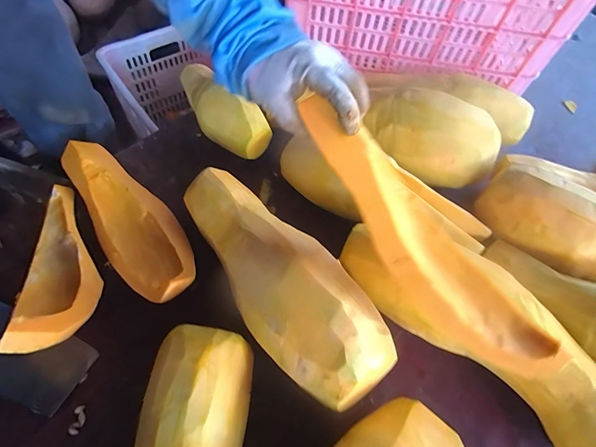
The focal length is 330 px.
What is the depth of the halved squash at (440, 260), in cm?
33.8
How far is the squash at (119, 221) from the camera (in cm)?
48.5
